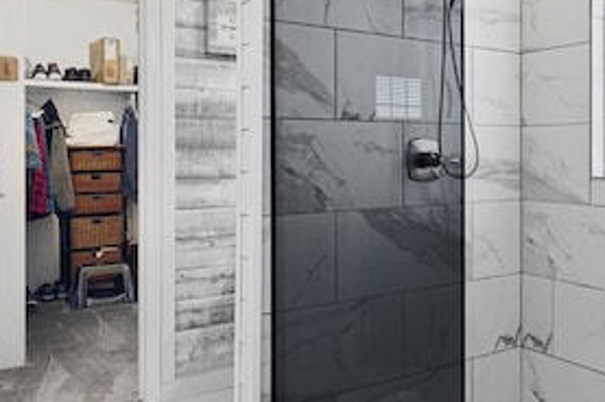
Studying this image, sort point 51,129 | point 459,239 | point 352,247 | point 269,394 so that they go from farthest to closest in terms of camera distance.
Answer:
point 51,129, point 269,394, point 352,247, point 459,239

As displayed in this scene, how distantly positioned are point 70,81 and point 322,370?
382 cm

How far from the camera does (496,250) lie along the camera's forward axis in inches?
107

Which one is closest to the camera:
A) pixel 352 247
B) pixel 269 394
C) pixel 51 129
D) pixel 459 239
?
pixel 459 239

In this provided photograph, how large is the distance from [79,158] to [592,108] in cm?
416

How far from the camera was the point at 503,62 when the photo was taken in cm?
268

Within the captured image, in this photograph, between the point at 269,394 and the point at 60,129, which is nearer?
the point at 269,394

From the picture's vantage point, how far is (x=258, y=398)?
88.9 inches

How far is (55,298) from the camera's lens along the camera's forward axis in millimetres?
5427

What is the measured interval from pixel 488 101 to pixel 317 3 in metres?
1.06

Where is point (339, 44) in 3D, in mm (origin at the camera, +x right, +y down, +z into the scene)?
(112, -449, 1837)

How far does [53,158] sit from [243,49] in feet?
11.4

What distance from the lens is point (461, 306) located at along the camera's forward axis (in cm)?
155

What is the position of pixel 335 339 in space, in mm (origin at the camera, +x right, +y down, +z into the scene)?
(106, 403, 1943)

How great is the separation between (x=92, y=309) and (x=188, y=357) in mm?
2001

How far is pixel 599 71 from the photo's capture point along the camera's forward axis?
2410mm

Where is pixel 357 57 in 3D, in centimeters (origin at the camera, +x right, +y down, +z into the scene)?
(16, -40, 178)

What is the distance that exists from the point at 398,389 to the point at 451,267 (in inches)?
15.1

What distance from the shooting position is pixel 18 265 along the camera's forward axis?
3943 mm

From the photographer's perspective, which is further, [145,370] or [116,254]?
[116,254]

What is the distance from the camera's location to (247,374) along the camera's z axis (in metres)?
2.28

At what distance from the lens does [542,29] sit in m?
2.60
